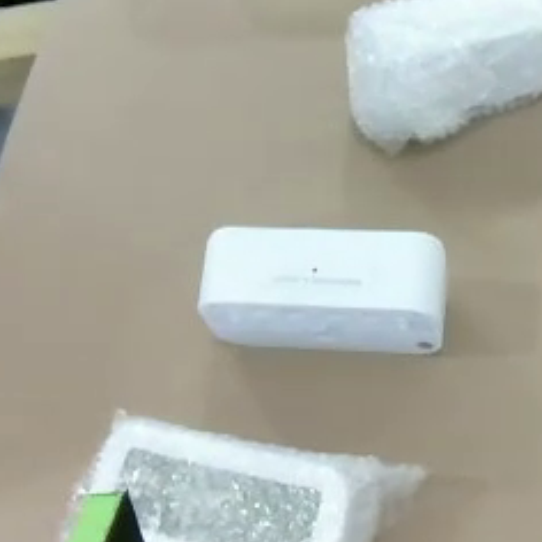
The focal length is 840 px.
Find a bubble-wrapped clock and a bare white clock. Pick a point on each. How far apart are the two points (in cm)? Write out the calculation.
Bubble-wrapped clock: at (244, 513), depth ≈ 40.2 cm
Bare white clock: at (324, 288), depth ≈ 44.1 cm
Difference across the image ≈ 11.8 cm
Depth difference = 44.1 - 40.2 = 3.9 cm
Distance = sqrt(difference across the image^2 + depth difference^2) = sqrt(11.8^2 + 3.9^2) = 12.4 cm
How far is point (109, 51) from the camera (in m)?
0.644
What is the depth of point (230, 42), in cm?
63.3
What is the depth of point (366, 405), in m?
0.481
